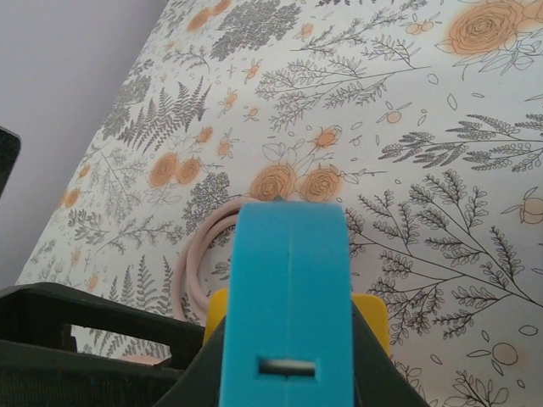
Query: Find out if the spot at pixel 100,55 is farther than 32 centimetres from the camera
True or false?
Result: true
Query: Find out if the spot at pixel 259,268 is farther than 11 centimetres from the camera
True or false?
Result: false
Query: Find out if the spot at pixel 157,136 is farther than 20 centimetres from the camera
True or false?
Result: true
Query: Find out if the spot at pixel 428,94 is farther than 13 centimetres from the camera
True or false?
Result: true
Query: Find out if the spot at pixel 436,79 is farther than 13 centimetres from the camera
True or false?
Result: true
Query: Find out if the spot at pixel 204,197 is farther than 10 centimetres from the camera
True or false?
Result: true
